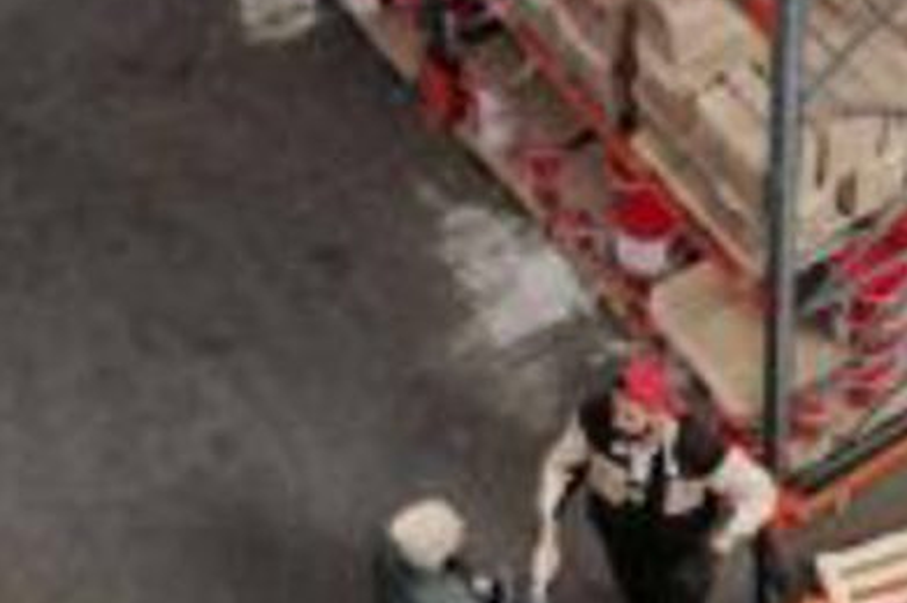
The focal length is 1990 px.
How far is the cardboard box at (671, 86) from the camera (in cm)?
723.8
